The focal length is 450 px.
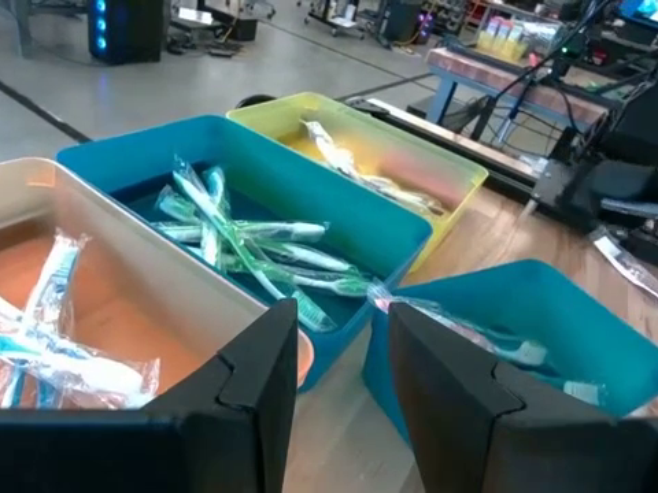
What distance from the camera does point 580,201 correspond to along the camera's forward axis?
0.599 m

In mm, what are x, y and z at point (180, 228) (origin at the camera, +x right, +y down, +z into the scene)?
(-125, -16, 365)

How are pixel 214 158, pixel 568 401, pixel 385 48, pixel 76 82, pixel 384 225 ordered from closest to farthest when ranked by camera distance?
pixel 568 401
pixel 384 225
pixel 214 158
pixel 76 82
pixel 385 48

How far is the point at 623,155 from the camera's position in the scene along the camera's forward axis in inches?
21.99

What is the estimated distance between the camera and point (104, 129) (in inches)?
90.68

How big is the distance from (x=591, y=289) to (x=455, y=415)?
50.0cm

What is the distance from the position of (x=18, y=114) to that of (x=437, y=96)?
2113 millimetres

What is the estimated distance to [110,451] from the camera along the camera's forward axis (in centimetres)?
3.3

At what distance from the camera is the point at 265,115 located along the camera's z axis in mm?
521

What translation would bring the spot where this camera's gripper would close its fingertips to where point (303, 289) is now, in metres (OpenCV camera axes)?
(-0.025, 0.015, 0.253)

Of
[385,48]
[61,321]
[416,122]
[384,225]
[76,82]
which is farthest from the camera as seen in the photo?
[385,48]

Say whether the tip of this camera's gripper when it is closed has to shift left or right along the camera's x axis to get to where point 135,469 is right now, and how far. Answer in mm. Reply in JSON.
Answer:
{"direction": "left", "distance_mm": 19}

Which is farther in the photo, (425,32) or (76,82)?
(425,32)

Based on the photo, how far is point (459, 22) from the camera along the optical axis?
17.639 ft

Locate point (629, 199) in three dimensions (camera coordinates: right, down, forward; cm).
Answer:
(21.1, -3.3, 32.3)

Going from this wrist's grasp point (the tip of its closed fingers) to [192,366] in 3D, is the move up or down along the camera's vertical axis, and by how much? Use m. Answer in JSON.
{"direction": "down", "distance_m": 0.057}

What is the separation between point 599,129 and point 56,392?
63.6cm

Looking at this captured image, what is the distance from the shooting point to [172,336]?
11.45 inches

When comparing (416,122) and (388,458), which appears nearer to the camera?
(388,458)

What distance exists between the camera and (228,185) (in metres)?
0.467

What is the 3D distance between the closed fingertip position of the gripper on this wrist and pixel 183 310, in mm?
197

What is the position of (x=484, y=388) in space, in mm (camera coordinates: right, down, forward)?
(22, 21, 65)

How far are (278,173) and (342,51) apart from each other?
503.4 cm

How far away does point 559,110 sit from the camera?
1.444m

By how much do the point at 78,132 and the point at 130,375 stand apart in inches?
94.88

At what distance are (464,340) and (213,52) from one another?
4304mm
